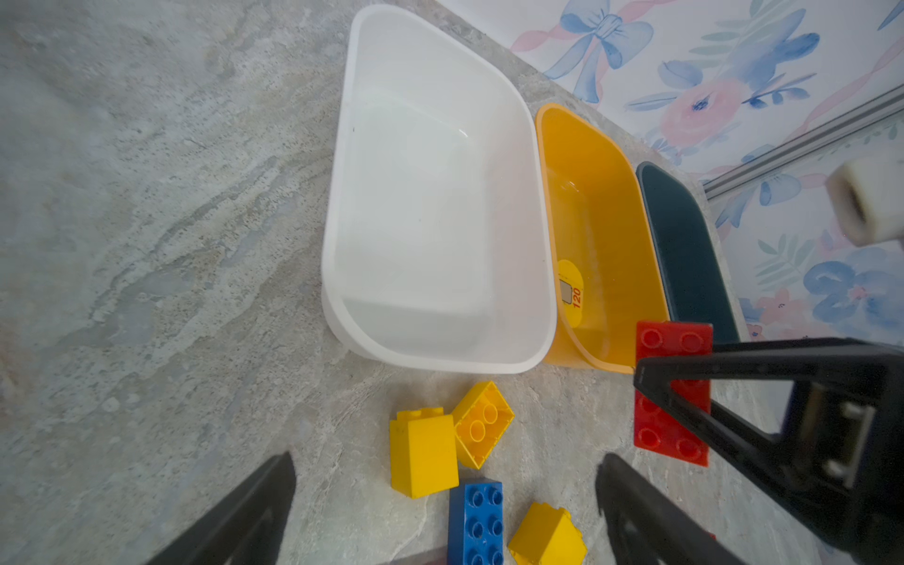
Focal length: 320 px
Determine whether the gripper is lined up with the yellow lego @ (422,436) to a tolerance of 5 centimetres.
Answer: Nope
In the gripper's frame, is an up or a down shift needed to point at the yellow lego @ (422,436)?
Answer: down
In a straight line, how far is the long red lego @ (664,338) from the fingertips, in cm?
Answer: 14.0
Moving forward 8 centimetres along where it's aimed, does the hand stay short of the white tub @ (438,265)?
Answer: Yep
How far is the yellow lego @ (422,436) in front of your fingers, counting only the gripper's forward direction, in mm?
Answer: 71
